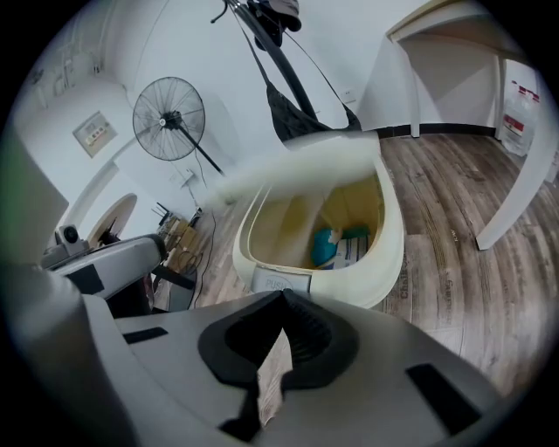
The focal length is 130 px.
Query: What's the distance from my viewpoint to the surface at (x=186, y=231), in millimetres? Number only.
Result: 1472
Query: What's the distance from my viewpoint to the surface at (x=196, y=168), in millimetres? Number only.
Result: 1710
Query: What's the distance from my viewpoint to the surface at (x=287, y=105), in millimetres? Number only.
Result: 328
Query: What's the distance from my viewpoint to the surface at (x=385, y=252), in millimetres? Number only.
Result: 104
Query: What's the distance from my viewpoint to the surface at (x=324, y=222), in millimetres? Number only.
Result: 417
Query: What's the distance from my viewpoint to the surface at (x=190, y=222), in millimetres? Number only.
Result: 1729
